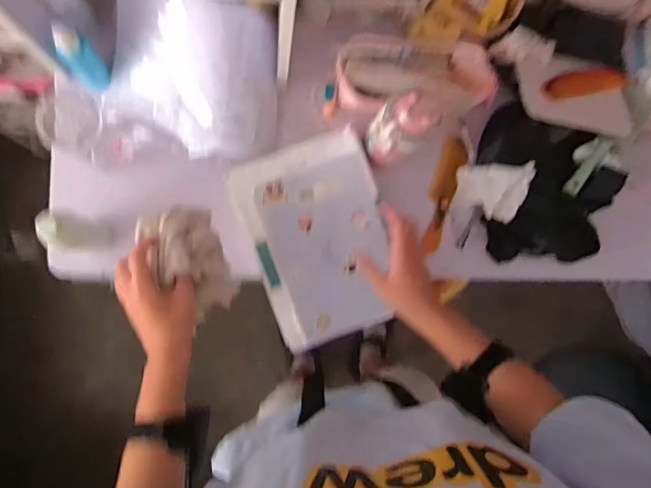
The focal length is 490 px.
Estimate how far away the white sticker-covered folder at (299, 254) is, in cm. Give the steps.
Edges: (287, 147), (355, 331)
Physical size ≈ 29.6 cm
Size in pixels = sqrt((355 - 287)^2 + (331 - 147)^2) = 196 px
Distance = focal length * physical size / size in pixels = 490 * 29.6 / 196 = 74.0 cm
